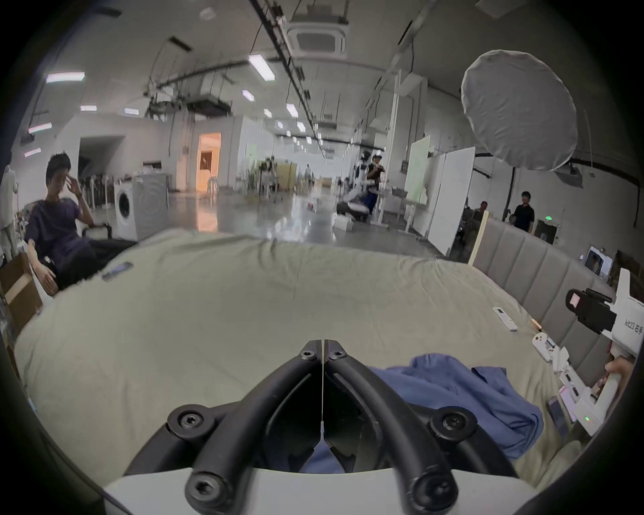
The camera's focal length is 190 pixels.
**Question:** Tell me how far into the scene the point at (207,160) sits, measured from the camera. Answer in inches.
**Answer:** about 225.1 in

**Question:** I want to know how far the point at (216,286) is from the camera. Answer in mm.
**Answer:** about 521 mm

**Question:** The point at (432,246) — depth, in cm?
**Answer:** about 324.3 cm

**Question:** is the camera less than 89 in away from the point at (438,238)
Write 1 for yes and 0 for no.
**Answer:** 0

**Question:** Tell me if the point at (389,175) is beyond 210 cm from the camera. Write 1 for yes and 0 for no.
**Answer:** 1

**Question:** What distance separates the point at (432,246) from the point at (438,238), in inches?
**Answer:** about 15.7 in

